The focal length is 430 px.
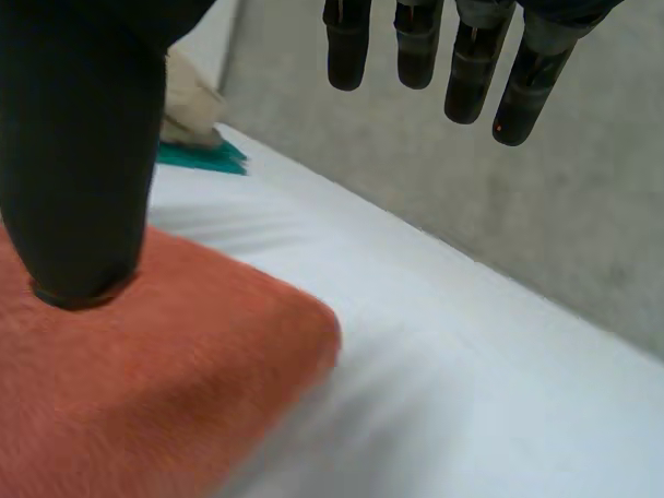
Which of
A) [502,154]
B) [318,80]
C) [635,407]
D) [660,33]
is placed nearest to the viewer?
[635,407]

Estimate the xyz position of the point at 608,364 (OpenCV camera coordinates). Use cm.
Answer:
(29.4, 12.2, 45.6)

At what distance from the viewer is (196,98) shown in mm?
533

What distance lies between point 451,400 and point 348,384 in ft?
0.256

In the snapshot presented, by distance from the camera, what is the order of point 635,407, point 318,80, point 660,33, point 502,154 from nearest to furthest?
point 635,407 → point 660,33 → point 502,154 → point 318,80

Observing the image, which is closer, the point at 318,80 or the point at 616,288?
the point at 616,288

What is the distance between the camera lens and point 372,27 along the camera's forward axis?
0.679 m

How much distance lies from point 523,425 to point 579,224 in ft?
1.147

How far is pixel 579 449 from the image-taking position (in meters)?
0.300

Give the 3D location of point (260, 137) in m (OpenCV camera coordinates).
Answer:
(-0.142, -0.223, 0.851)

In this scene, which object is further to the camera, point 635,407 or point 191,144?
point 191,144

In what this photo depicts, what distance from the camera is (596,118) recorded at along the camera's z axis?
52.7cm

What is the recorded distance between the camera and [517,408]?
12.56 inches

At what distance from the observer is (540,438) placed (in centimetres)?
29.7

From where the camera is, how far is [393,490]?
219mm

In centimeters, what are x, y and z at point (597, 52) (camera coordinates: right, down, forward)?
(32.4, -23.9, 51.6)

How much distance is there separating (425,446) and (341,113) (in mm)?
598

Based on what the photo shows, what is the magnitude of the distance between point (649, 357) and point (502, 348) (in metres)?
0.263

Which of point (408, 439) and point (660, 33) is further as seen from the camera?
point (660, 33)

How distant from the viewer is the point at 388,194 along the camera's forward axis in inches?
27.87

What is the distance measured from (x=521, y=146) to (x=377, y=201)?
237 millimetres

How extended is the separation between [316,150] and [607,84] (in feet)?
1.476

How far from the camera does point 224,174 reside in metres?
0.573
